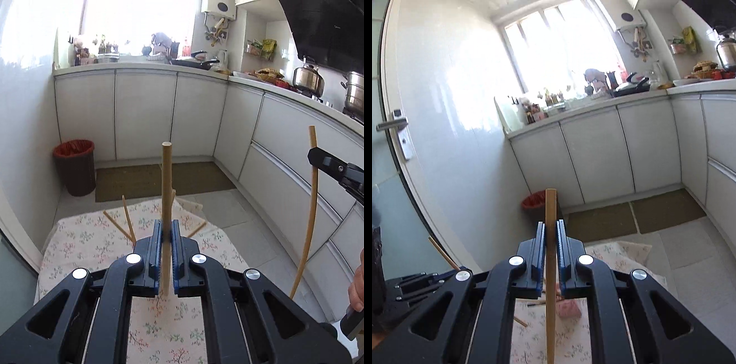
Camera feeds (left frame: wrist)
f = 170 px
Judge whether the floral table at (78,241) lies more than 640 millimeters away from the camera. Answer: No
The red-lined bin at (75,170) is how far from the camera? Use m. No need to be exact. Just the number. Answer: 0.85
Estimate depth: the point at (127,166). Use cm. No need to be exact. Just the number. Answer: 130
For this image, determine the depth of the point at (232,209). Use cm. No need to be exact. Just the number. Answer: 109
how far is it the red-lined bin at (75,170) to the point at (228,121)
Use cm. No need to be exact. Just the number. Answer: 110
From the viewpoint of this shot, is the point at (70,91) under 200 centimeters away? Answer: Yes
